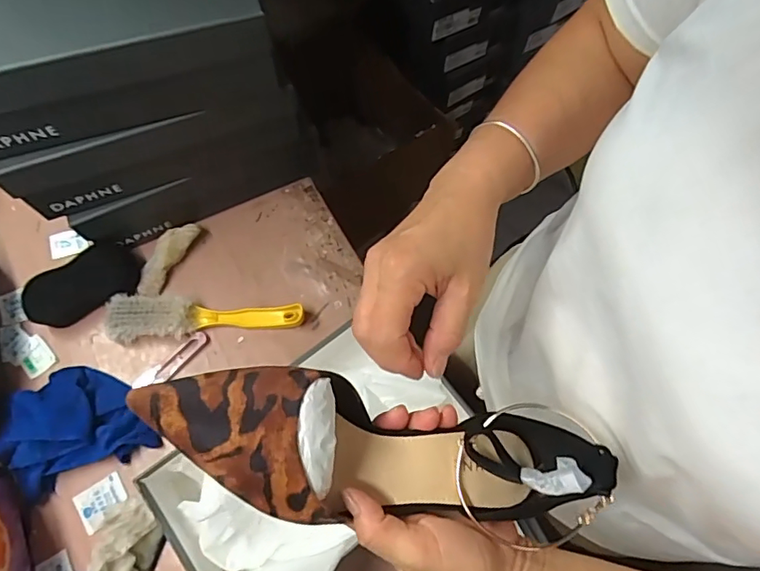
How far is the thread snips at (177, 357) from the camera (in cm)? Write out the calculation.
Opposite edges: (135, 388), (206, 333)
Actual span across the line of sight: about 10.7 cm
Apparent span = sqrt((206 - 135)^2 + (388 - 333)^2) = 90 px
Focal length: about 520 px
Depth = focal length * actual span / apparent span = 520 * 10.7 / 90 = 61.8 cm
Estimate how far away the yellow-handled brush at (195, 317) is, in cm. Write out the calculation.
Opposite edges: (104, 321), (304, 321)
Actual span across the line of sight: about 23.8 cm
Apparent span = 304 - 104 = 200 px
Depth = focal length * actual span / apparent span = 520 * 23.8 / 200 = 61.9 cm
